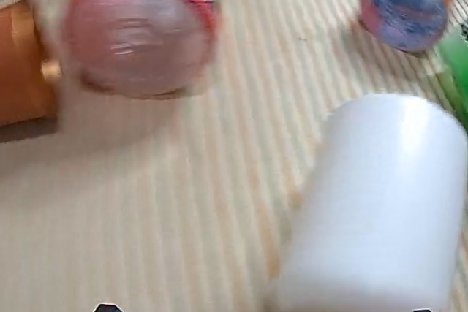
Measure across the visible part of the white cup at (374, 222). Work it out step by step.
True size ≈ 6.3 cm
Opposite edges: (302, 202), (457, 246)
Apparent size = sqrt((457 - 302)^2 + (246 - 202)^2) = 161 px
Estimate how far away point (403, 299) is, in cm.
14.2
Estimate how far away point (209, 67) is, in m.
0.270
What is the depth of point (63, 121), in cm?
23.5
